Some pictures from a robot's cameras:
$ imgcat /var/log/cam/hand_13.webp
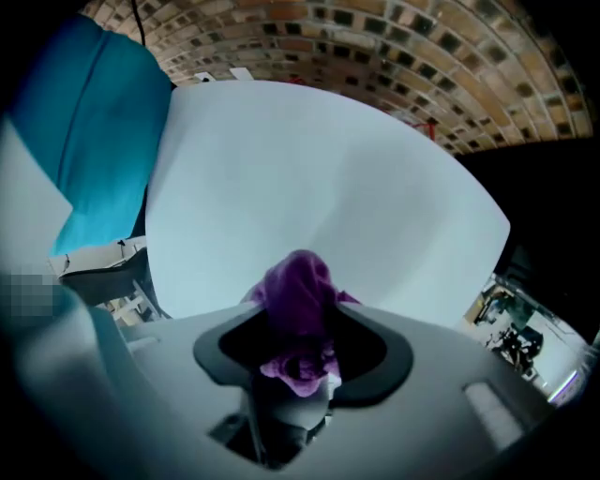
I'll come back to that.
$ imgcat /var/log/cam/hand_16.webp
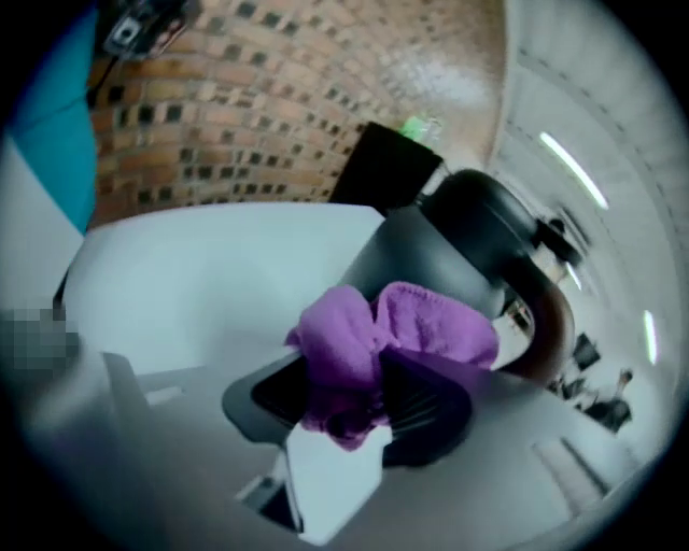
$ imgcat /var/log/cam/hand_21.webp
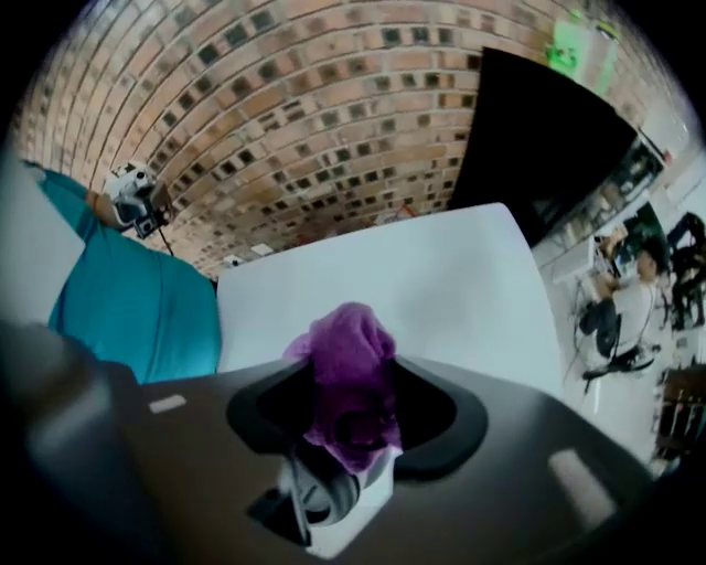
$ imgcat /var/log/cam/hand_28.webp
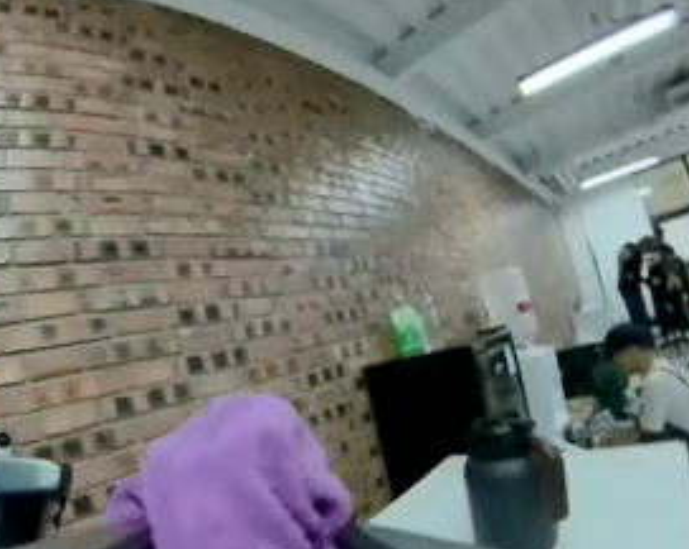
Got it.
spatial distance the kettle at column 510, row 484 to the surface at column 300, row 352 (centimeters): 75.3
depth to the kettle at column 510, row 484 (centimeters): 48.1
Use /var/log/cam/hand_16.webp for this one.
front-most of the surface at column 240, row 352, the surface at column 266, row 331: surface at column 240, row 352
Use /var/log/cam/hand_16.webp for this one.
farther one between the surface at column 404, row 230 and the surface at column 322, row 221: surface at column 322, row 221
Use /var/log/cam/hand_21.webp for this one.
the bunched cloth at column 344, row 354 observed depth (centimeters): 8.3
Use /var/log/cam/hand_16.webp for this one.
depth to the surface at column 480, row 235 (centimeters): 8.4
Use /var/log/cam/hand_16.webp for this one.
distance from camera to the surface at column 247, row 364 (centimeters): 13.3
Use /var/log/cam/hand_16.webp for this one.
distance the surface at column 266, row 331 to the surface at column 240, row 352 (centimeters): 3.5
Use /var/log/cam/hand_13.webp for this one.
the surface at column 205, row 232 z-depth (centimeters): 21.2
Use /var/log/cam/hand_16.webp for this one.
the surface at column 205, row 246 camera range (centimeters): 18.6
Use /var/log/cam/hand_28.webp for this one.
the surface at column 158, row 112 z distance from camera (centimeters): 102.9
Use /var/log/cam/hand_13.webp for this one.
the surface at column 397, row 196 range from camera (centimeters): 16.1
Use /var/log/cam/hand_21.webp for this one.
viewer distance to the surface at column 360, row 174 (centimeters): 54.7
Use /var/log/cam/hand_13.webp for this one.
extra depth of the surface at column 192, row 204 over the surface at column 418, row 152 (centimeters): 6.2
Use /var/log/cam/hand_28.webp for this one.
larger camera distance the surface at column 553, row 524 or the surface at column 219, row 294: surface at column 219, row 294
